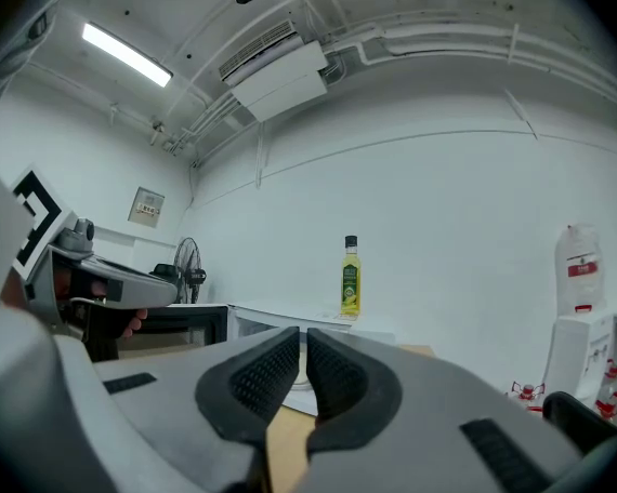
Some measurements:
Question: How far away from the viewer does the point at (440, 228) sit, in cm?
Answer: 79.0 centimeters.

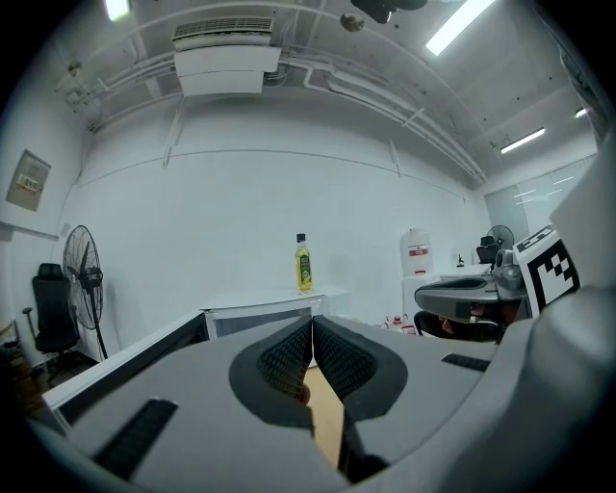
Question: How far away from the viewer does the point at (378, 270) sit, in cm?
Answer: 129.4 centimeters.

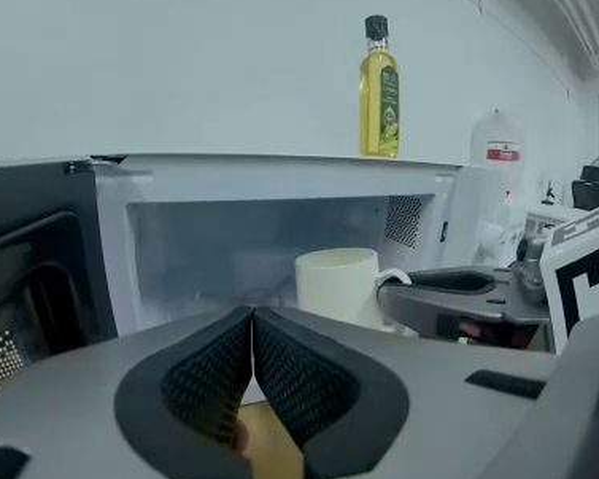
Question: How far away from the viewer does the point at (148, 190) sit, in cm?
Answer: 12.0 centimeters.

